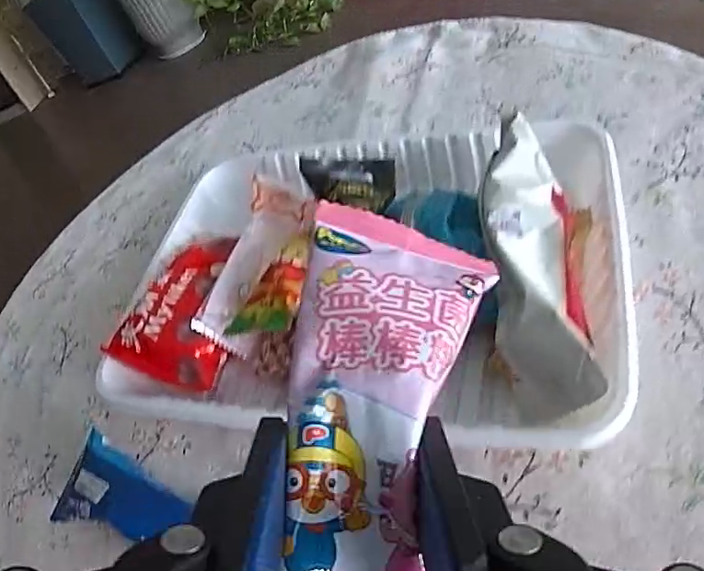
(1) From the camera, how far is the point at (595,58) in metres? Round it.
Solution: 0.39 m.
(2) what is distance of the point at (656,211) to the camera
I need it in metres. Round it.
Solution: 0.28 m.
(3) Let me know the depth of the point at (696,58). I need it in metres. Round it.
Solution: 0.35 m.
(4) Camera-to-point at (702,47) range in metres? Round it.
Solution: 1.11 m.
